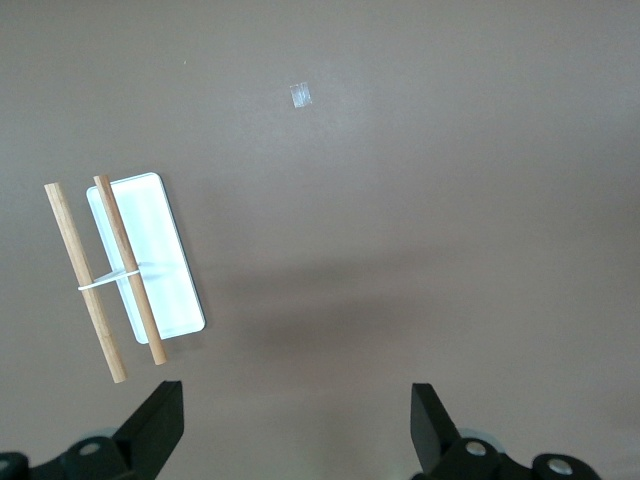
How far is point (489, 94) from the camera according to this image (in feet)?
1.774

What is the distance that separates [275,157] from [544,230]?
41.2 centimetres

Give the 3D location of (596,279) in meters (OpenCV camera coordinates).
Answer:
(0.419, 0.054, 0.589)

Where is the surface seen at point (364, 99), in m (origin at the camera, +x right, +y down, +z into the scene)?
(0.058, -0.202, 0.540)

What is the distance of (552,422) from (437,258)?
34.3 cm

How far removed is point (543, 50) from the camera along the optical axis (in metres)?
0.532

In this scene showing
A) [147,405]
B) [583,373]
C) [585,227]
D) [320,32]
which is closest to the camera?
[147,405]

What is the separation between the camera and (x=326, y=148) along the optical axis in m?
0.551

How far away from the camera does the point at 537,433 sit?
2.076 ft

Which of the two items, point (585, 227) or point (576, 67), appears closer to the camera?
point (576, 67)

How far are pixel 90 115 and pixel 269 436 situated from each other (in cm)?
55.5

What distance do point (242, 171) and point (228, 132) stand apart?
0.057 meters

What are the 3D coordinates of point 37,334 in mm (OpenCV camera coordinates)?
(-440, 139, 592)

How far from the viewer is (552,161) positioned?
0.558 meters

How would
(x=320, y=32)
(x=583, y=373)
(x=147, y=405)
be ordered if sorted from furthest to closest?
(x=583, y=373) > (x=320, y=32) > (x=147, y=405)

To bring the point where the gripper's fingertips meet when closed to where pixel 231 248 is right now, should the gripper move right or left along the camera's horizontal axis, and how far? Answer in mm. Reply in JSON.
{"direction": "left", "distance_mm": 125}

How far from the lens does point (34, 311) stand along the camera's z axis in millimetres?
585

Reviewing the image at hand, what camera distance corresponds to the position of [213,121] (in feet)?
1.778

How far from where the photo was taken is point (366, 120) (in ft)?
1.787

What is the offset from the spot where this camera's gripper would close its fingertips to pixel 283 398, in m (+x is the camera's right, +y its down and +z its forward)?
(-0.053, 0.184, 0.452)

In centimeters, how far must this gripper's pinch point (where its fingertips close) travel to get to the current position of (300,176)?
42.4

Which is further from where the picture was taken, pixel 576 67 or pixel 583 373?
pixel 583 373

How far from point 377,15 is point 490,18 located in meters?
0.155

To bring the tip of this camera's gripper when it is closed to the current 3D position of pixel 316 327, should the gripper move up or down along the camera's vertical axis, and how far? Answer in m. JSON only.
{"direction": "down", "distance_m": 0.066}

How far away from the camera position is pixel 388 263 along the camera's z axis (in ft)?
1.905

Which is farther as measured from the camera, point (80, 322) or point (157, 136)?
point (80, 322)

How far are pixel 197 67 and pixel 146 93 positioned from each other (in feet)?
0.263
